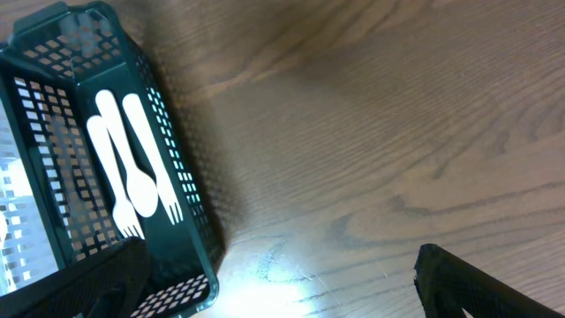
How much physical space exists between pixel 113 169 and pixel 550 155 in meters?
0.48

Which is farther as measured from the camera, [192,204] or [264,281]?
[264,281]

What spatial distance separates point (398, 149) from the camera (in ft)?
1.04

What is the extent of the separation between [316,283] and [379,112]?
7.97 inches

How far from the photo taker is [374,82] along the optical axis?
1.062 feet

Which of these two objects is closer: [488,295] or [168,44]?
[488,295]

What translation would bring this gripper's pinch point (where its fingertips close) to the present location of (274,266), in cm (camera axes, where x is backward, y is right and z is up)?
(-22.6, -0.5, -8.7)

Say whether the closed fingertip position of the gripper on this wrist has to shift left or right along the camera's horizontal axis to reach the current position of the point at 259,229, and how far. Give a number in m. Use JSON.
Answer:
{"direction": "left", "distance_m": 0.022}

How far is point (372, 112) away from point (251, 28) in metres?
0.17

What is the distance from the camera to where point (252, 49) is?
1.103 feet

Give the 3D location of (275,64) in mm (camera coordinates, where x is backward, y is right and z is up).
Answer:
(-333, -5, 108)

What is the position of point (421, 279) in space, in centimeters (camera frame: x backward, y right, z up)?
(-9.3, 4.6, -4.0)

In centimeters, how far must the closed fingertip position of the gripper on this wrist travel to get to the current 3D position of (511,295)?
6.1

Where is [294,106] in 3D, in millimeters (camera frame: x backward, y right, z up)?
(-329, 17, 59)

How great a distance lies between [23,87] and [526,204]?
533 millimetres

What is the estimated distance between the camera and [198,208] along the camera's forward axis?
0.30 m

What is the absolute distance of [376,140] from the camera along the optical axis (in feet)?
1.05

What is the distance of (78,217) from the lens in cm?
28.2

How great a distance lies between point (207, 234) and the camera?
0.29 meters

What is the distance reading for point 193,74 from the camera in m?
0.34

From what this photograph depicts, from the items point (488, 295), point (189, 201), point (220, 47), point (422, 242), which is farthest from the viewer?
point (220, 47)

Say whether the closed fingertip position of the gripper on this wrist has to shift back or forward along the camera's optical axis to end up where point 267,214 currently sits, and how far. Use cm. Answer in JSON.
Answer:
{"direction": "forward", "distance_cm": 23.0}

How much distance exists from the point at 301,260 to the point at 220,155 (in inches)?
5.92

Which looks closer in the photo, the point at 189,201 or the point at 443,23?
the point at 189,201

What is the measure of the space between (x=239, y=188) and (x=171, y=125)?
0.11 metres

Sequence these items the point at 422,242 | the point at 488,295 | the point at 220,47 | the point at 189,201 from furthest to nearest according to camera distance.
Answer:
the point at 220,47 → the point at 422,242 → the point at 189,201 → the point at 488,295

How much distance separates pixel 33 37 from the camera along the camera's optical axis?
0.27 metres
